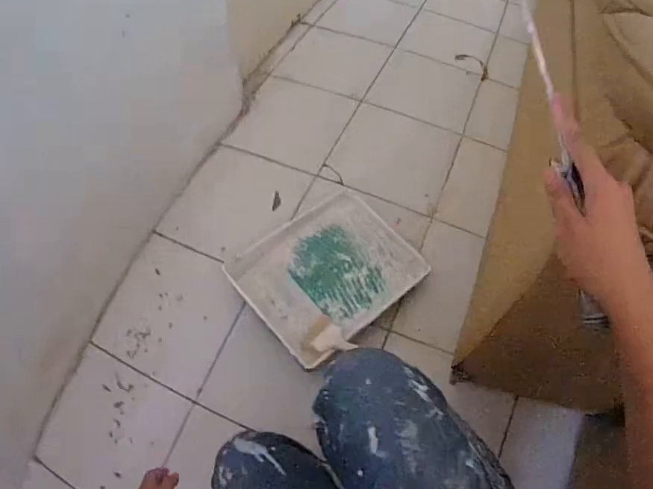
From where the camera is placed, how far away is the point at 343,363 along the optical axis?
55.5 centimetres

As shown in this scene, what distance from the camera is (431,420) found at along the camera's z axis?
48.4 cm

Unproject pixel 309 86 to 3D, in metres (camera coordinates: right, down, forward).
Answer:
(-0.055, -0.476, 1.325)

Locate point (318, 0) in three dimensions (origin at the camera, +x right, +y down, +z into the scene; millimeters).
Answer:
(-45, -912, 1543)

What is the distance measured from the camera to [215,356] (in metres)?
0.907

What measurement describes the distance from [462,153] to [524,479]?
83.2cm

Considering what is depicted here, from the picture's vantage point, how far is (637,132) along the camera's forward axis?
0.306 m

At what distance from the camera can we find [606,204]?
0.924ft

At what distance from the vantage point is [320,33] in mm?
1459

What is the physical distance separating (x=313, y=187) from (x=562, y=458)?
2.808ft

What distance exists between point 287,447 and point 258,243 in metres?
0.514

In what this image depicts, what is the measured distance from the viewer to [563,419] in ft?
2.747

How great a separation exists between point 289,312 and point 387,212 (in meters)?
0.337

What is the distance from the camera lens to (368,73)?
4.478 ft

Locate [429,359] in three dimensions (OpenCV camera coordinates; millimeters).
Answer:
(209, 236, 904)

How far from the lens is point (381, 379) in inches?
20.40
